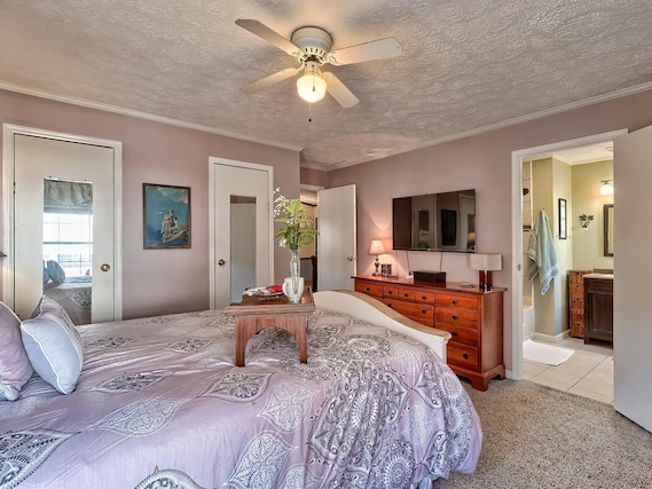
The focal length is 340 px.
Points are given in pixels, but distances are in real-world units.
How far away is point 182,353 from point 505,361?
3025 millimetres

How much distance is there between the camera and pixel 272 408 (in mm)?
1217

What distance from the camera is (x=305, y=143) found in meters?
4.09

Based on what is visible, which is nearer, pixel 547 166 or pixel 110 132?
pixel 110 132

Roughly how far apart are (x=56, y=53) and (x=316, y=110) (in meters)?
1.85

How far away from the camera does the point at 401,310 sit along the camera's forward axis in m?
3.67

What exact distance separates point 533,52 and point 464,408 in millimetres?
2149

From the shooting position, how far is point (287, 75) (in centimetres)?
197

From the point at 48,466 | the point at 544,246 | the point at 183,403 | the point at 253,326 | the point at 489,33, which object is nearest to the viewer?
the point at 48,466

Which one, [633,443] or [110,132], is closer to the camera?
[633,443]

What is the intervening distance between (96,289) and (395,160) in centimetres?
358

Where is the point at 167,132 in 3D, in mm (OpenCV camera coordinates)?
(-1567, -1118, 3389)

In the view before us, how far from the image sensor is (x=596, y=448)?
6.97 ft

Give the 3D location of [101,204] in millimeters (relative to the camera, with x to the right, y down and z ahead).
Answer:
(-2007, -361, 3072)

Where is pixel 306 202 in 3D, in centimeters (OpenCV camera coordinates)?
(-41, -92, 726)

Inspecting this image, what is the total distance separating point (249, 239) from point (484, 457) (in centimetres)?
297

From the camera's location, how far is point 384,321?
2.15 m

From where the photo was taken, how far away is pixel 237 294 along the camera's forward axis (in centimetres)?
386

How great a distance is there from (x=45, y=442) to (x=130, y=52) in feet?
7.11

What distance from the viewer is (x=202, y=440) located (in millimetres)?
1067

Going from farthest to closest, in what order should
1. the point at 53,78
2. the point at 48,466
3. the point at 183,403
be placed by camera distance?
the point at 53,78, the point at 183,403, the point at 48,466

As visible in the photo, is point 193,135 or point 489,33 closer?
point 489,33

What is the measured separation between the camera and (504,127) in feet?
10.9
